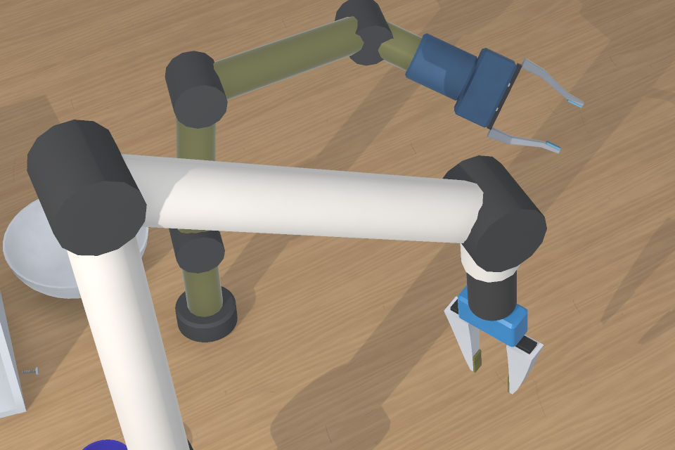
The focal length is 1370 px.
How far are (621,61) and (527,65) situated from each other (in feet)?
1.742

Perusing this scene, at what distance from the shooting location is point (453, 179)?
126.0cm

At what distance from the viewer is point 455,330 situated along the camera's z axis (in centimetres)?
146.7

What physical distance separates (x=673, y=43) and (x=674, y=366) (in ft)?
2.267

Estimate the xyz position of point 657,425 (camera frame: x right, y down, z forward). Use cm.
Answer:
(39.0, 24.4, 167.1)

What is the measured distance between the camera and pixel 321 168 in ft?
6.653

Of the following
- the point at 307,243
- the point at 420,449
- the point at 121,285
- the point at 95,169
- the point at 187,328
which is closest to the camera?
the point at 95,169

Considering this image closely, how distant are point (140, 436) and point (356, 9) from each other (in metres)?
0.671

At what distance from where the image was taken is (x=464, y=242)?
4.135 feet

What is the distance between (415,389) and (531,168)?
0.454 meters

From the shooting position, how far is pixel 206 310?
176.4 cm

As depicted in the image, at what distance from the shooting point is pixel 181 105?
1519mm

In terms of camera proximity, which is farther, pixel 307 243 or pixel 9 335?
pixel 307 243

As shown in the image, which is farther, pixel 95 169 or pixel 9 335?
pixel 9 335

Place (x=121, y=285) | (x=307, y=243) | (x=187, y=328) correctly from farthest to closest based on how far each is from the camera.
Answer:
(x=307, y=243)
(x=187, y=328)
(x=121, y=285)

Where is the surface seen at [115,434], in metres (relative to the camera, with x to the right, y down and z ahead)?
(-0.273, 0.258, 1.682)

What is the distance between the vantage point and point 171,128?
2.104m

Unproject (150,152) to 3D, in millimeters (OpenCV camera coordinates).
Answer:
(-282, -109, 2064)

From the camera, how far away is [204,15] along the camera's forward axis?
7.605ft

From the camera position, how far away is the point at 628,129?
2.073 metres

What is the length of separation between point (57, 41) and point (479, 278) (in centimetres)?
118.5

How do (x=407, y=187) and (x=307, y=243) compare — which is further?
(x=307, y=243)

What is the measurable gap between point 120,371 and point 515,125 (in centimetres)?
102.7
